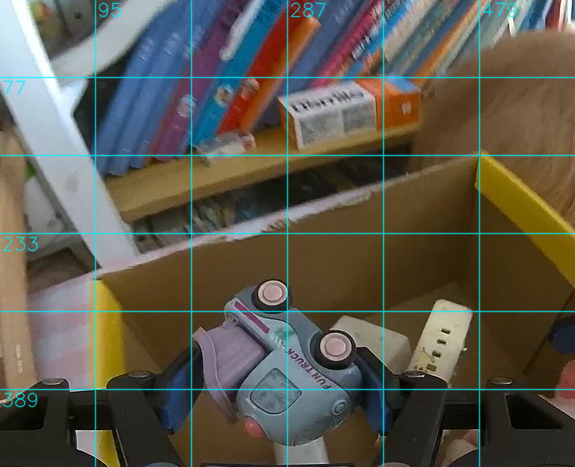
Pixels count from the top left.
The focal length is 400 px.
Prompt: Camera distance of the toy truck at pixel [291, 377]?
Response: 110 millimeters.

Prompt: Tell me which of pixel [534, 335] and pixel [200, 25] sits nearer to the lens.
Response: Pixel [534, 335].

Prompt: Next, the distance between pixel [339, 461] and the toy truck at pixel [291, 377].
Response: 138 millimeters.

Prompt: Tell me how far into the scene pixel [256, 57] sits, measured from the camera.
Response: 374 millimeters.

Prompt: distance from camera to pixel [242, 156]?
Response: 396 millimeters.

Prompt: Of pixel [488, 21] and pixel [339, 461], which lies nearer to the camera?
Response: Pixel [339, 461].

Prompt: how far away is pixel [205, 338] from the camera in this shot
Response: 120 millimeters.

